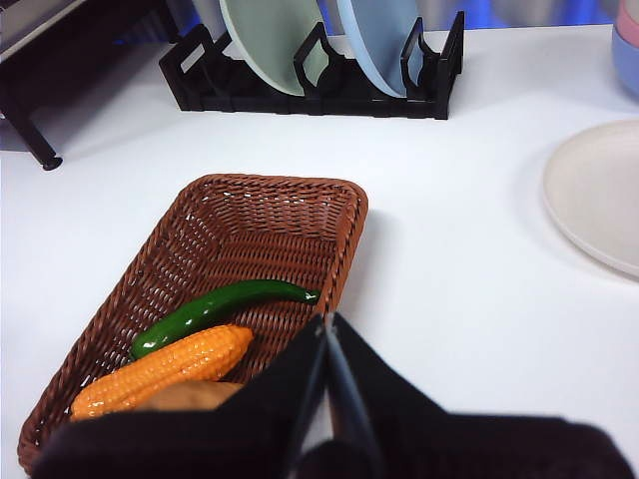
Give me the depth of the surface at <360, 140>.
That's 0.569 m.
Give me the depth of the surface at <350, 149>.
That's 0.559 m.
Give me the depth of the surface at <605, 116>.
That's 0.514 m.
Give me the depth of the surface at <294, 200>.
That's 0.435 m.
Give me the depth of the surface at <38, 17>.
That's 0.617 m.
